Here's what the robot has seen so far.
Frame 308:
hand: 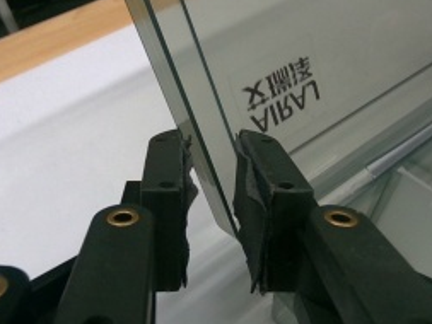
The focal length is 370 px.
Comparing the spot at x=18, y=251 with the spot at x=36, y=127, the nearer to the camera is the spot at x=18, y=251.
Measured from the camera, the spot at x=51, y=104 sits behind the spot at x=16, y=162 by 2.9 cm.
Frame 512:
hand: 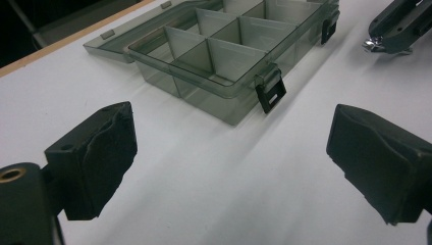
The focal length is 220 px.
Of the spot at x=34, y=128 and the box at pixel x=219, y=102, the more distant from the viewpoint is the spot at x=34, y=128.
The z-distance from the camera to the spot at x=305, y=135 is 16.2 cm.
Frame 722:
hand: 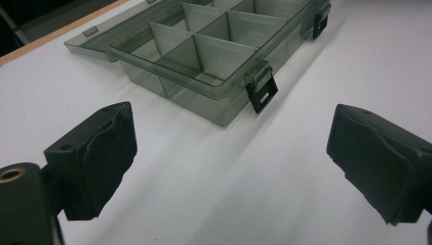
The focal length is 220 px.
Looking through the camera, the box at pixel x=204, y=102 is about 16.3 cm away.
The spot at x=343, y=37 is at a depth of 22.9 cm.
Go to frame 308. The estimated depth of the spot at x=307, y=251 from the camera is 7.6 cm.
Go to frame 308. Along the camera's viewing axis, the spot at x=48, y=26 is 31.0 cm out.
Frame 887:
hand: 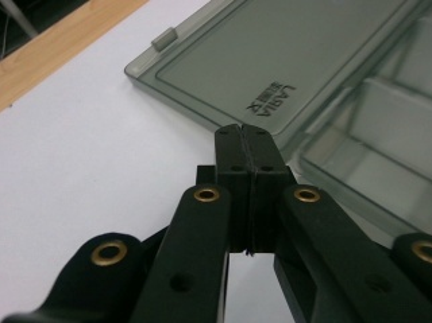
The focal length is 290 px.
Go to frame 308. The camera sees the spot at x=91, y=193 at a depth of 16.4 cm.
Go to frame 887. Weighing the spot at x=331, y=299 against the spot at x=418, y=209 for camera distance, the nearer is the spot at x=331, y=299.
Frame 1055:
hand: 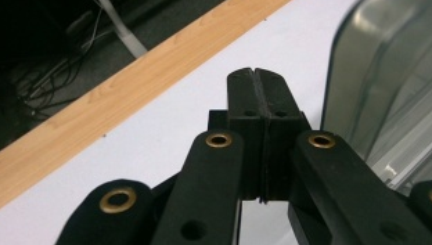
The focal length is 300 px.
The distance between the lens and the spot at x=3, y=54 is 145.9 cm.
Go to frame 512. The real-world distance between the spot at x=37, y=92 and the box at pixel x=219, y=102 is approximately 23.9 cm.
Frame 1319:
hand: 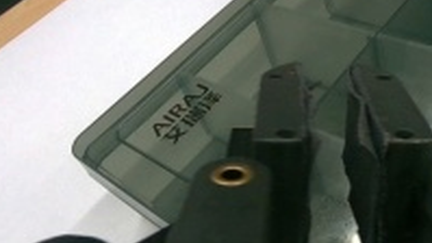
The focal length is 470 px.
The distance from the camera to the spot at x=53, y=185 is 24.0 cm.
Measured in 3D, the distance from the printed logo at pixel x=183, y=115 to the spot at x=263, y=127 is 8.8 cm.
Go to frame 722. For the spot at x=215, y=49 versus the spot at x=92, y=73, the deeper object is the spot at x=92, y=73.
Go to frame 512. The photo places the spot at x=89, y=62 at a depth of 29.7 cm.
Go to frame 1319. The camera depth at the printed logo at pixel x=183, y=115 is 17.1 cm.
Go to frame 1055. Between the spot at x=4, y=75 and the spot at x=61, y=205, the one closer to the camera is the spot at x=61, y=205.
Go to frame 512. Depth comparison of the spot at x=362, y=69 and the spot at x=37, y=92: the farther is the spot at x=37, y=92.
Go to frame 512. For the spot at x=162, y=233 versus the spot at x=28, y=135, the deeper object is the spot at x=28, y=135.
